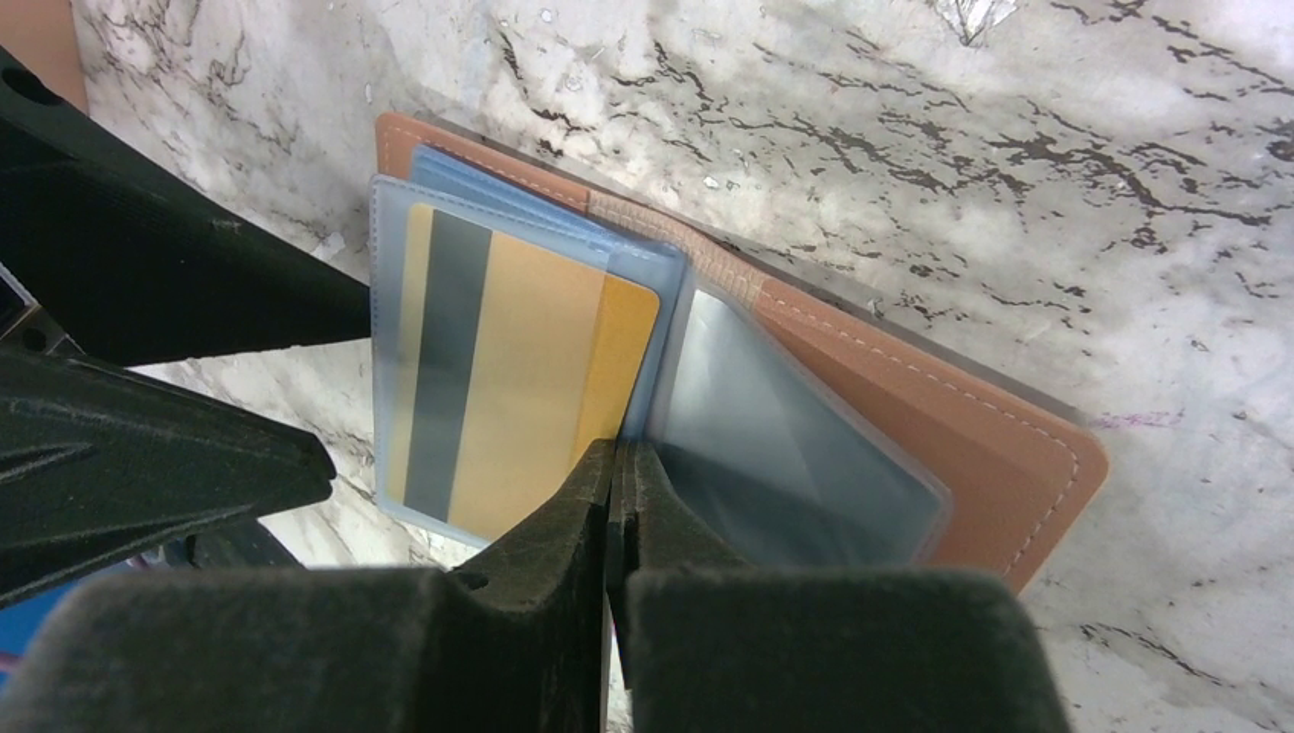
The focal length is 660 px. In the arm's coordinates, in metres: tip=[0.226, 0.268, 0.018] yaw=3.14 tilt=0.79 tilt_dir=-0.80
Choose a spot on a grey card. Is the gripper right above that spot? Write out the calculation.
Grey card: at (778, 443)
Where the gripper would land: (639, 441)
Gap right in the image ≈ 0.037 m
Gap up in the image ≈ 0.011 m
Image right, in the arm's axes = (cos(yaw), sin(yaw)) = (cos(3.14), sin(3.14)) = (-1.000, 0.002)
Image up, in the arm's axes = (-sin(yaw), cos(yaw)) = (-0.002, -1.000)
Move = gap right × image right + gap up × image up = 0.037 × (-1.000, 0.002) + 0.011 × (-0.002, -1.000) = (-0.037, -0.011) m
New position = tip + move = (0.226, 0.268) + (-0.037, -0.011) = (0.189, 0.257) m
Distance to move = √((-0.037)² + (-0.011)²) = 0.039 m
Lined up (within 0.02 m)? 0.039 ≥ 0.02, so no
